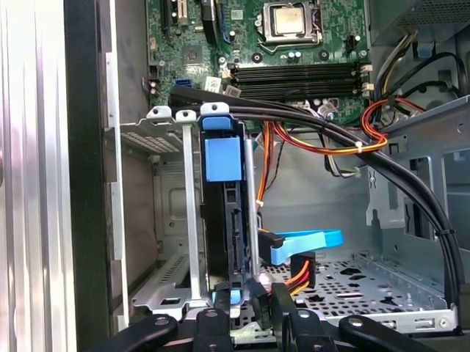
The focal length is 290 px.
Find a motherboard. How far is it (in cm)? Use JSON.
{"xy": [288, 51], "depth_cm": 32.2}
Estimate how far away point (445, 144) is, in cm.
21.5
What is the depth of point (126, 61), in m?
0.249
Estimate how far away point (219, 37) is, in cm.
30.5
